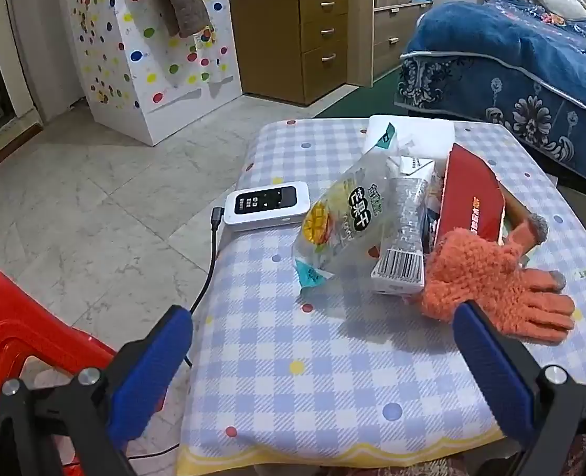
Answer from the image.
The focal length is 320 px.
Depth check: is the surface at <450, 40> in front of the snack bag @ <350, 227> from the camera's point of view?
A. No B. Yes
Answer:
A
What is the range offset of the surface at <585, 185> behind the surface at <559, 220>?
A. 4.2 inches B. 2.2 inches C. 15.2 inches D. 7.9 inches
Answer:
D
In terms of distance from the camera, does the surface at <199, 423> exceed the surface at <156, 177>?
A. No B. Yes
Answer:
A
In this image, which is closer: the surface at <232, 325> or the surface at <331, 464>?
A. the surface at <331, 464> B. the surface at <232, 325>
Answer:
A
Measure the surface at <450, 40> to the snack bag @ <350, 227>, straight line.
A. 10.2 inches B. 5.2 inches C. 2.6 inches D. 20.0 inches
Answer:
D
